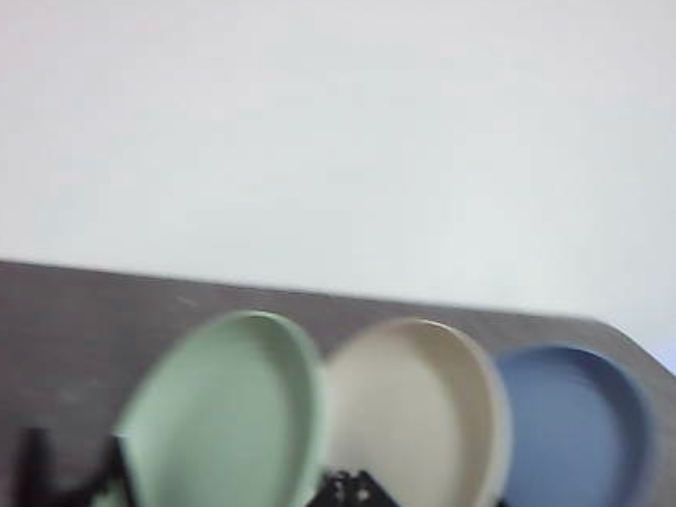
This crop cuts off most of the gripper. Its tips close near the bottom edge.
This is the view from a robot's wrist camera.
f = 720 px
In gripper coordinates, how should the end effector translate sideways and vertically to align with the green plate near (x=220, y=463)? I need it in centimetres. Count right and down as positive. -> -8.4, 15.9
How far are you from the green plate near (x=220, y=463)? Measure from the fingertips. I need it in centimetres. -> 34.5
